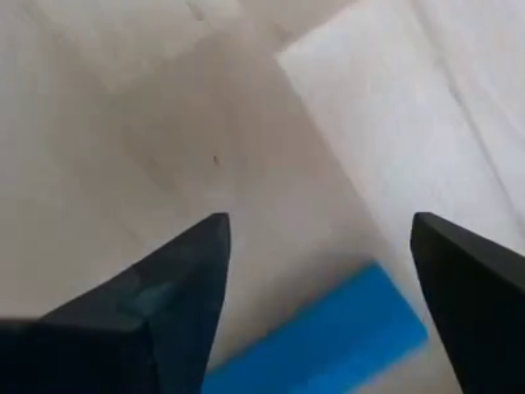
whats the distance gripper tips -> the blue block @ <325, 337>
Options: 5.2 cm | 3.2 cm | 2.0 cm
5.2 cm

